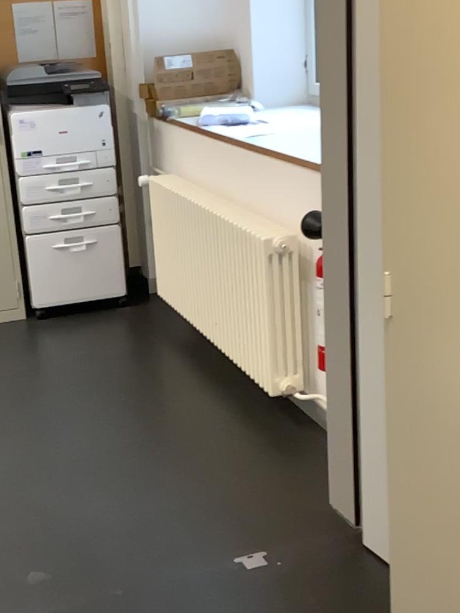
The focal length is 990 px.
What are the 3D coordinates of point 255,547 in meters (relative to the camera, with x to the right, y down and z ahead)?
(0.07, 0.69, 2.84)

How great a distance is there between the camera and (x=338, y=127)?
2.62 m

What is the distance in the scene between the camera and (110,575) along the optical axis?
8.97ft

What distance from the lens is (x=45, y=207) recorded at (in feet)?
15.8

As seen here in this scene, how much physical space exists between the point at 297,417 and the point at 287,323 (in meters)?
0.42

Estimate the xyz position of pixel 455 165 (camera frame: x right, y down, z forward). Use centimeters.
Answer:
(36, -23, 160)

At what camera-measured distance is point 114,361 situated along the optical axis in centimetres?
433

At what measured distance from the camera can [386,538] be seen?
6.95 feet

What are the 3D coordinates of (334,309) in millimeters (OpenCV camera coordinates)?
(290, 9, 2782)

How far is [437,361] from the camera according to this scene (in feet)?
5.78

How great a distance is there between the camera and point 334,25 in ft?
8.23

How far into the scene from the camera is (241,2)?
487cm

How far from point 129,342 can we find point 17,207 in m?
0.90

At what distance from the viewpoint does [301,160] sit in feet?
12.4
